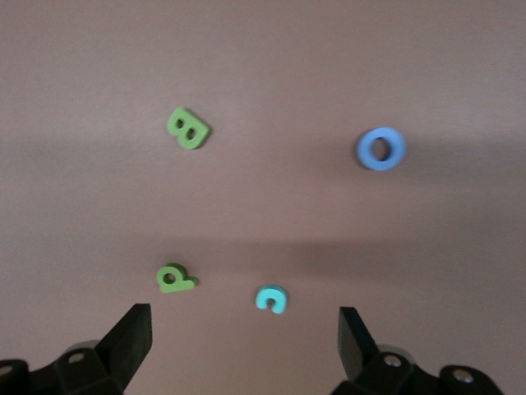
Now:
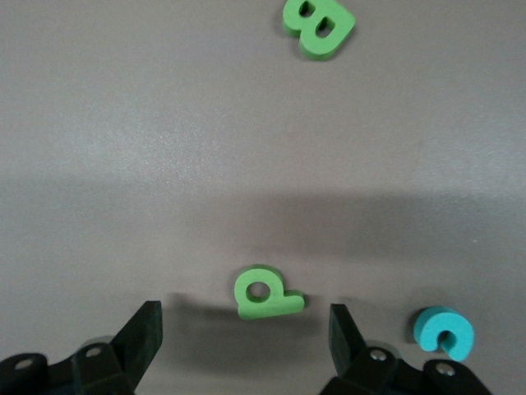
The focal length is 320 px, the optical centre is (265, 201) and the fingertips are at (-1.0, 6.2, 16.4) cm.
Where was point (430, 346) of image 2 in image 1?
[262, 306]
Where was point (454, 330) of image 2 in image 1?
[274, 297]
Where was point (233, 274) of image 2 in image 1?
[156, 268]
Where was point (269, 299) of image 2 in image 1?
[175, 282]
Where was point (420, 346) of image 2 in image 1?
[257, 306]
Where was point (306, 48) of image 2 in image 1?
[182, 146]
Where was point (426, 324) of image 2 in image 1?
[260, 295]
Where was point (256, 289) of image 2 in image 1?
[168, 276]
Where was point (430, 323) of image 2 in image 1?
[262, 294]
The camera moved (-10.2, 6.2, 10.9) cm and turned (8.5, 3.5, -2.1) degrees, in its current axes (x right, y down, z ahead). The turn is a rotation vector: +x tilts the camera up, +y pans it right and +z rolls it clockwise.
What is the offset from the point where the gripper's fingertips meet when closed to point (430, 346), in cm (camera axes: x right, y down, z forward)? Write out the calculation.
Same point in image 1: (262, 306)
Lens distortion: small
Corrected for the turn = (262, 306) rotated by (-8.5, -3.5, 2.1) degrees = (237, 362)
Shift in x = 237 - 430 = -193 px
Pixels from centre = 237 - 265 = -28 px
Depth = (focal length · move right - pixels from centre · move ahead) / shift = (320 · (-10.2) - (-28) · 10.9) / (-193) = (-3264 - (-305.2)) / (-193) = -2958.8 / (-193) = 15.3 cm
Right of the camera ≈ 8.0 cm
Down from the camera ≈ 7.1 cm
From the fingertips = (right, down, depth) - fingertips = (8.0, 7.1, 15.3) - (-1.0, 6.2, 16.4) = (9.0, 0.9, -1.1) cm
Between the fingers? no
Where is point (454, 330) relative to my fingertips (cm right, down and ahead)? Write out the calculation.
Same point in image 1: (274, 297)
Lens distortion: small
Corrected for the turn = (274, 297) rotated by (-8.5, -3.5, 2.1) degrees = (250, 352)
Shift in x = 250 - 454 = -204 px
Pixels from centre = 250 - 265 = -15 px
Depth = (focal length · move right - pixels from centre · move ahead) / shift = (320 · (-10.2) - (-15) · 10.9) / (-204) = (-3264 - (-163.5)) / (-204) = -3100.5 / (-204) = 15.2 cm
Right of the camera = (x - centre x) · depth / focal length = (454 - 265) · 15.2 / 320 = 9.0 cm
Down from the camera = (y - centre y) · depth / focal length = (330 - 201) · 15.2 / 320 = 6.1 cm
From the fingertips = (right, down, depth) - fingertips = (9.0, 6.1, 15.2) - (-1.0, 6.2, 16.4) = (10.0, -0.1, -1.2) cm
Between the fingers? no
